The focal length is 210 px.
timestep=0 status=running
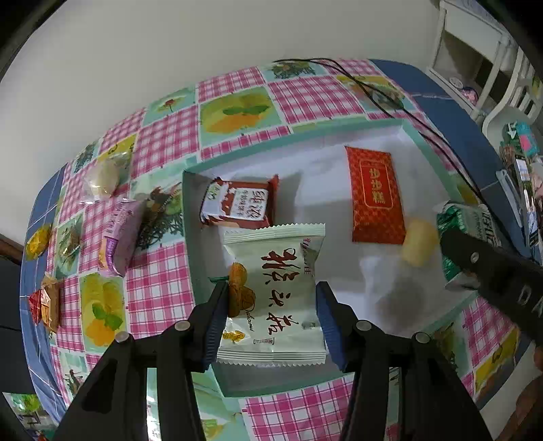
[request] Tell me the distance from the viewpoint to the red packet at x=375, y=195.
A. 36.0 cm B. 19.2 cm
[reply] B. 19.2 cm
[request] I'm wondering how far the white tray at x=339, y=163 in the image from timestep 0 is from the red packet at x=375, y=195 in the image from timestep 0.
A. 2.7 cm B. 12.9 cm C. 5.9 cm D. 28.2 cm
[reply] C. 5.9 cm
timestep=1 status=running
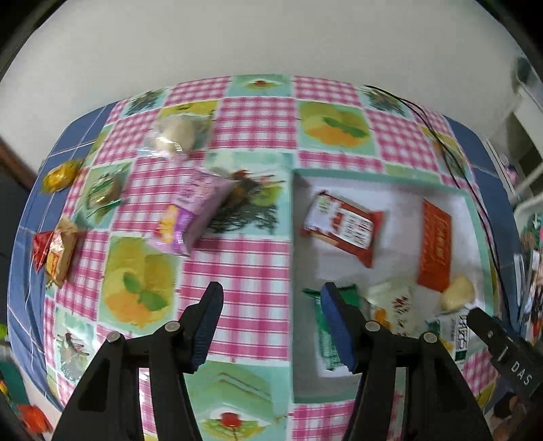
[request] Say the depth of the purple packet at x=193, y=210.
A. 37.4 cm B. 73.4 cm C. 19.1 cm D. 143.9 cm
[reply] C. 19.1 cm
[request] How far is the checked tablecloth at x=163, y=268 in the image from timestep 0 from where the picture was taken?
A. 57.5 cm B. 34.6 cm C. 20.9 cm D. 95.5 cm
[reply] C. 20.9 cm
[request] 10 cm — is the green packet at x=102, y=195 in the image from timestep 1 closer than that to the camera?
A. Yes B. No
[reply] B. No
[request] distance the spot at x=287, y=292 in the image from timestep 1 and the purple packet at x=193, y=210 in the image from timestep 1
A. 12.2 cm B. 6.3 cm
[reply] A. 12.2 cm
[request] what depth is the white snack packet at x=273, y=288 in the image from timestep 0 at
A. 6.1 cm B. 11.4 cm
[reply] B. 11.4 cm
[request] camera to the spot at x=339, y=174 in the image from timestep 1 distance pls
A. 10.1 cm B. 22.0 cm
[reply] B. 22.0 cm
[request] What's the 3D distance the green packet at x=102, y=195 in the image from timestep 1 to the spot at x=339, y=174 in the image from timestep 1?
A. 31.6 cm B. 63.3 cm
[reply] A. 31.6 cm
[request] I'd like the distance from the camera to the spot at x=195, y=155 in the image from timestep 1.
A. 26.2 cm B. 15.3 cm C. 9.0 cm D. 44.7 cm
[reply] A. 26.2 cm
